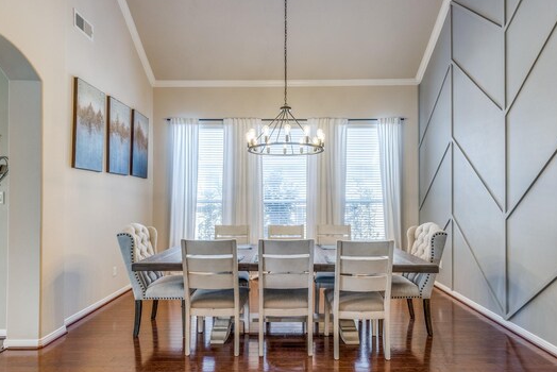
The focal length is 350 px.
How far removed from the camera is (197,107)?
19.2 ft

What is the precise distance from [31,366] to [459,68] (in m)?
5.19

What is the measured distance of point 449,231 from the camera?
4.51 metres

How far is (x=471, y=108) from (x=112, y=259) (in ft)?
15.6

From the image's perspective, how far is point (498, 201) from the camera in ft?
11.1

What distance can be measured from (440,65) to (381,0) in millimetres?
1226

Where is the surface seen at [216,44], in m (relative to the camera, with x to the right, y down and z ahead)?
(-0.91, -2.11, 5.20)

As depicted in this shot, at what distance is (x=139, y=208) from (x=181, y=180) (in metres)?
0.77

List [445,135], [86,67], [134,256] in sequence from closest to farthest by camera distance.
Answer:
[134,256] → [86,67] → [445,135]

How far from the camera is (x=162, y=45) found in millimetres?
5240

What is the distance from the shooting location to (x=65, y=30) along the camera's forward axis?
3.46 m

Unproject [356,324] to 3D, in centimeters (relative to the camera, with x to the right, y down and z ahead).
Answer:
(77, 135, 334)

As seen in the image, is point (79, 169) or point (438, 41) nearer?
point (79, 169)

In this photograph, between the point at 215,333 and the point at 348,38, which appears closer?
the point at 215,333

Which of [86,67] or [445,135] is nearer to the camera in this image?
[86,67]

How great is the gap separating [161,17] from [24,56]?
2.40 meters

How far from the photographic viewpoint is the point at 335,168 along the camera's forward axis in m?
5.59

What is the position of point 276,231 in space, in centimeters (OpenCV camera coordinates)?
(-1, 56, 431)

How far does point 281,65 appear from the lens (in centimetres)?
547

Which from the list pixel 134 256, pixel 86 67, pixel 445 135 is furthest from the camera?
pixel 445 135

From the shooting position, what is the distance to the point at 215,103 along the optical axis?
583 centimetres

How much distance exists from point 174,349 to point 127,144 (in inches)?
115

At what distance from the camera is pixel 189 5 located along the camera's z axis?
15.4ft
